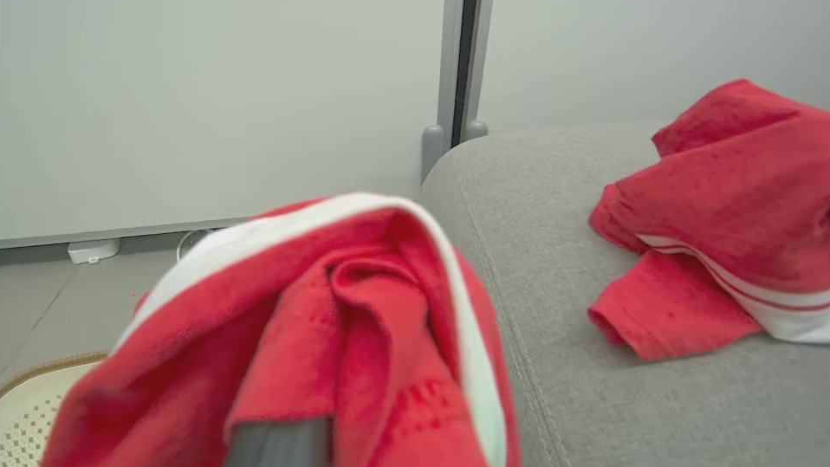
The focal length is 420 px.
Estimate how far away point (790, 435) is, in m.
0.185
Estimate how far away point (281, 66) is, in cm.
67.5
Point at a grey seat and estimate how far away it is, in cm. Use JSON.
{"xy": [748, 437], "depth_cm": 18.9}
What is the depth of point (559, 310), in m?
0.271
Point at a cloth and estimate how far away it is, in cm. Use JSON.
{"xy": [770, 197], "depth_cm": 19.9}
